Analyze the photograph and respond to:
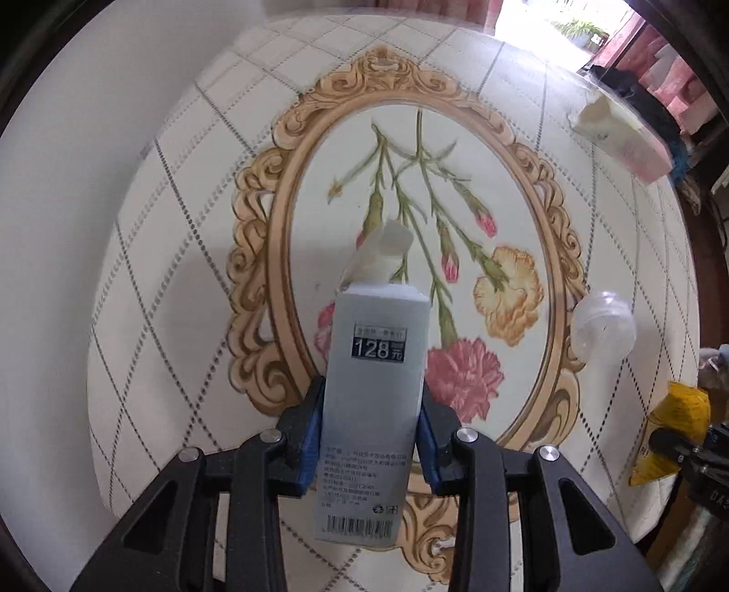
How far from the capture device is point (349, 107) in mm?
158

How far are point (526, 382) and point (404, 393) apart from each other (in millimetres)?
82

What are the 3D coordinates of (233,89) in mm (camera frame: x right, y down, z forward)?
(-118, -195, 168)

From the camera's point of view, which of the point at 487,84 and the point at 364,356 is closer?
the point at 364,356

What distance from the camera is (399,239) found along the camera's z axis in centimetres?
13.8

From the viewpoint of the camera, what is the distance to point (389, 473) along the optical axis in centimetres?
8.8

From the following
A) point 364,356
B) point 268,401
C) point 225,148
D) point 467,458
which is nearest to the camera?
point 467,458

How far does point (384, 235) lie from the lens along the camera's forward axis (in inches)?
5.40

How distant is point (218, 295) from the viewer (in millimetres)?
138

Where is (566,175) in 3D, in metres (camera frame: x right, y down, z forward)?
(0.147, -0.099, 0.150)

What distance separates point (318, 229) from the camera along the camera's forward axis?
0.471 feet

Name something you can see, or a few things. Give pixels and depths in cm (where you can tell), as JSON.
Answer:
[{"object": "round table", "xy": [151, 283], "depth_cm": 14.0}, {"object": "small clear plastic cup", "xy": [604, 328]}, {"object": "tall pale blue-grey carton", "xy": [372, 410], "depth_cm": 9.3}]

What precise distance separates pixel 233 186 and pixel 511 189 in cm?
17.5

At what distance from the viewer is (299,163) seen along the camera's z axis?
0.151m

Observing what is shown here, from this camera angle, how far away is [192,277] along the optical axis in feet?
0.460

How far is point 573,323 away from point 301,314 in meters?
0.153

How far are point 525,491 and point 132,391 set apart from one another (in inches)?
8.28

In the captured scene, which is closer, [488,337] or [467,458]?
[467,458]
